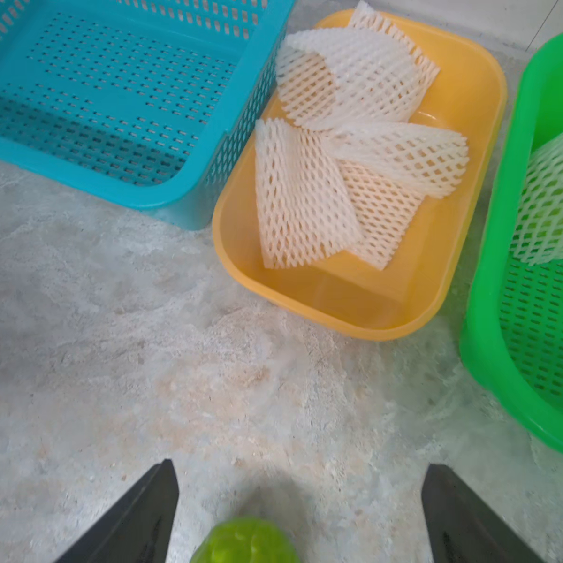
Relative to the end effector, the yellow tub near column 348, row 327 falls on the right.
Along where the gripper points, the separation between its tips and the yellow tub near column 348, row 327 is 11 cm.
